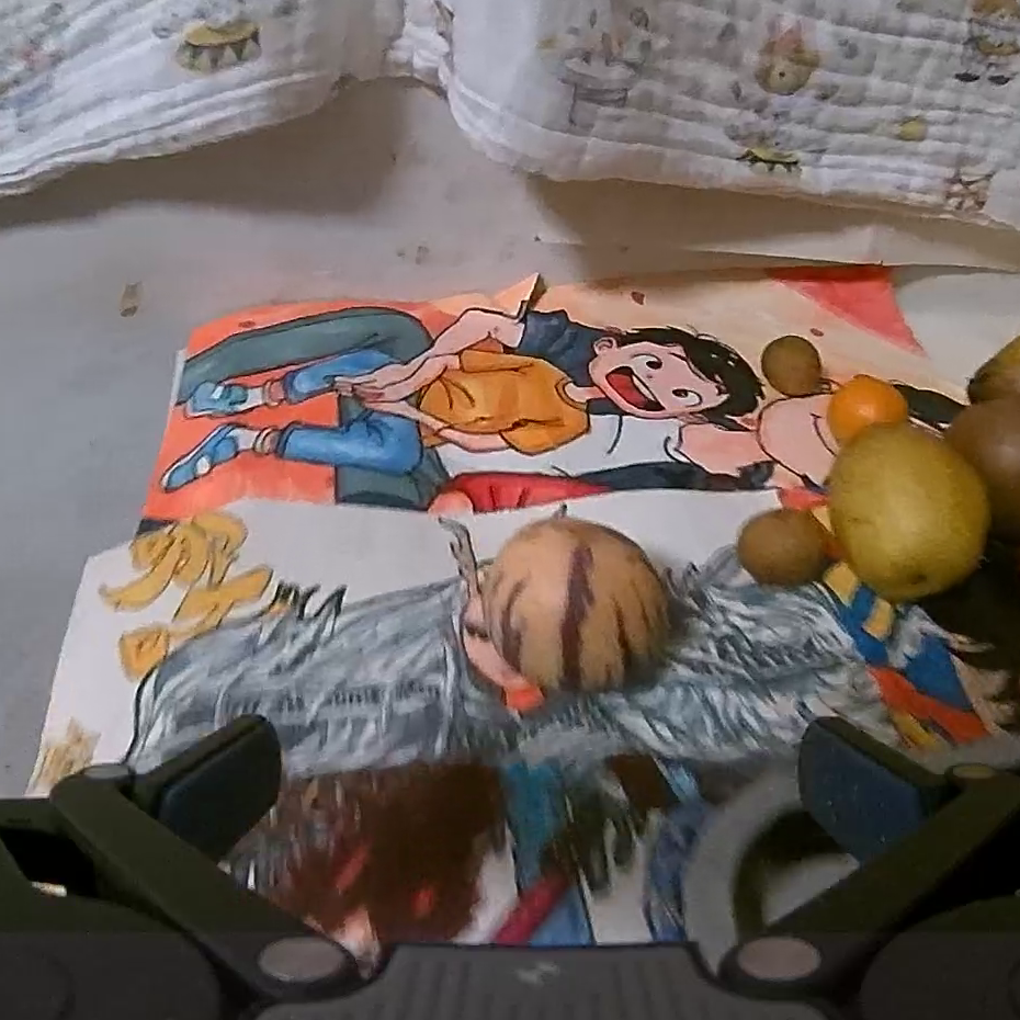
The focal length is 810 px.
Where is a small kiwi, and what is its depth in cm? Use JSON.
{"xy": [784, 544], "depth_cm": 25.5}
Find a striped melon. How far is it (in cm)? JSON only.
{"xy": [571, 595], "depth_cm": 20.8}
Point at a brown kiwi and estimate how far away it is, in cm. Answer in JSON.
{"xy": [1016, 445], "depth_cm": 24.5}
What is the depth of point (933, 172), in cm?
34.9
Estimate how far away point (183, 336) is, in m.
0.383
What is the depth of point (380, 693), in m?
0.222
